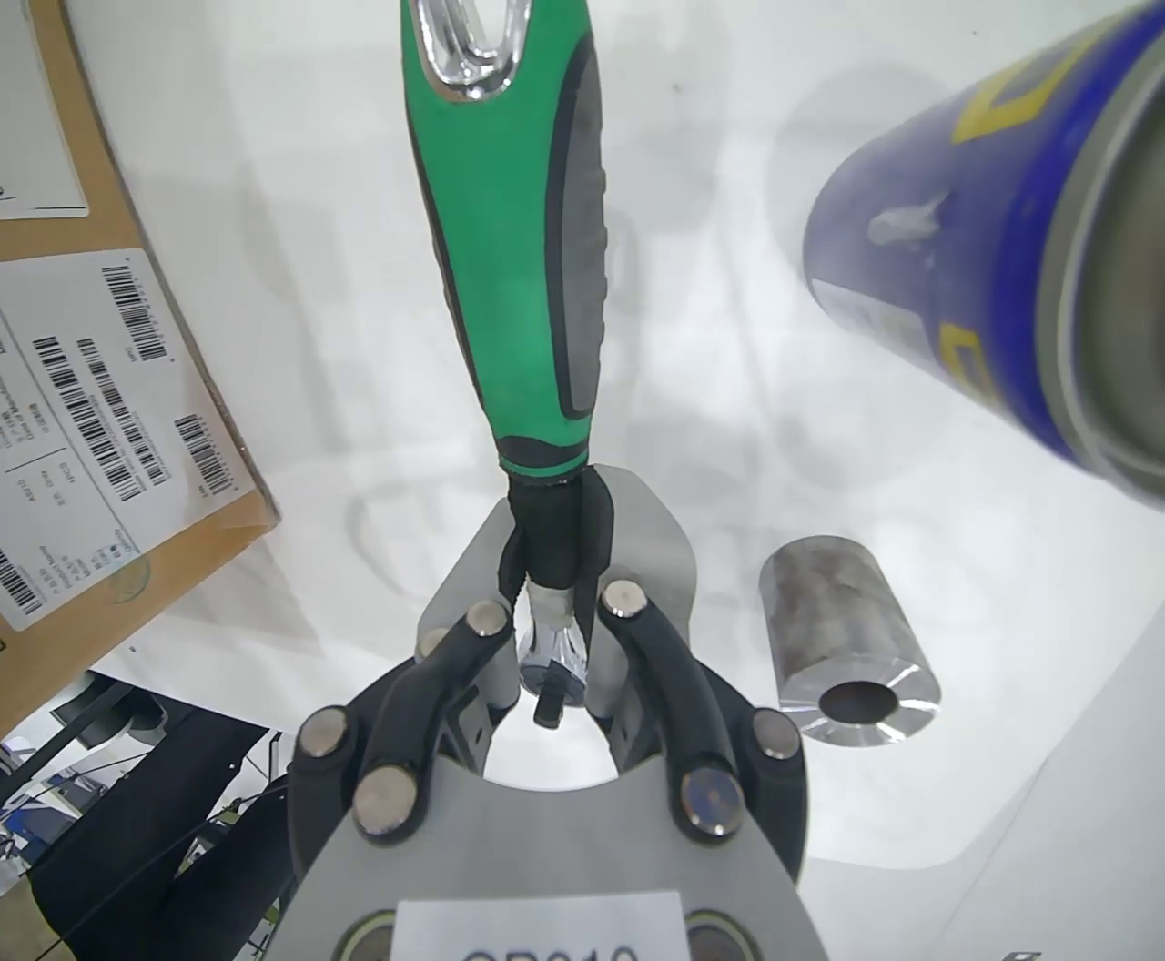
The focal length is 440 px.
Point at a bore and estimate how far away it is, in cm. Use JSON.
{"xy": [839, 636], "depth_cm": 10.9}
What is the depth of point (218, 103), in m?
0.123
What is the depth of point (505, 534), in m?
0.104
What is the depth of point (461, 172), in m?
0.060
